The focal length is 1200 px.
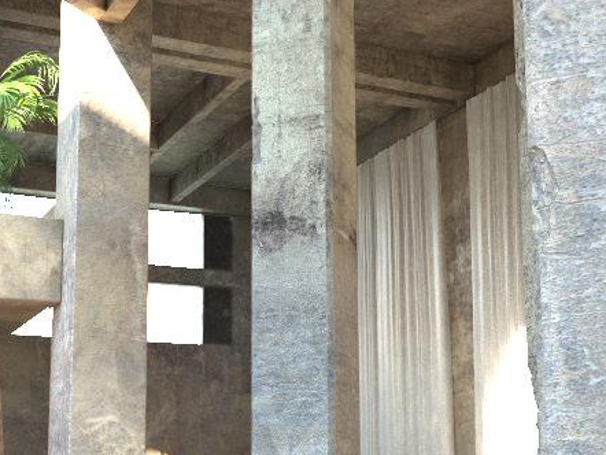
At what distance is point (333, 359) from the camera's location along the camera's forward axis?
4.42m

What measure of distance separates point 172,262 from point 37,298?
151ft

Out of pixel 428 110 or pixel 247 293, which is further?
pixel 247 293

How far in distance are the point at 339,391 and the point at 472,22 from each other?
1584 cm

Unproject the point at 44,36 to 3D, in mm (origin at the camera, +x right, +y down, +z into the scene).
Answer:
(-3852, -2860, 19030)

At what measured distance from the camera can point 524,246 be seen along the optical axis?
169 inches

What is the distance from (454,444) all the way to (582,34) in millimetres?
18308

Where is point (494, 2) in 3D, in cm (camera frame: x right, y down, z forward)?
(298, -350, 1879)

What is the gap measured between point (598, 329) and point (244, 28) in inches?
678

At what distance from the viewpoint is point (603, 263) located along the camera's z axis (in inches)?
111

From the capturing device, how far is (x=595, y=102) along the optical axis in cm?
291

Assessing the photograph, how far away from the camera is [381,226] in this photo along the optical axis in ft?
77.7

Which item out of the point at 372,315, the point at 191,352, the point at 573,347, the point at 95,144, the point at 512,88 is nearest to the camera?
the point at 573,347

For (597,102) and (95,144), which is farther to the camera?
(95,144)

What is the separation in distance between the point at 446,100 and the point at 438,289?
3415 millimetres

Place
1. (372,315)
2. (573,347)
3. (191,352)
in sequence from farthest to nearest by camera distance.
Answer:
(191,352) > (372,315) > (573,347)

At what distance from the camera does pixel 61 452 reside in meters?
9.93

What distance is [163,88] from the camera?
22.7m

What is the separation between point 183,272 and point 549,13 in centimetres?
2566

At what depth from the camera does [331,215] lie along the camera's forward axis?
4.55 metres

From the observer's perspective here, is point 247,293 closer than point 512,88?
No

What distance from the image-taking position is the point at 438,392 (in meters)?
21.0

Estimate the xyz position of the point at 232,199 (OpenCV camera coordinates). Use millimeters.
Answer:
(-1632, -643, 28963)
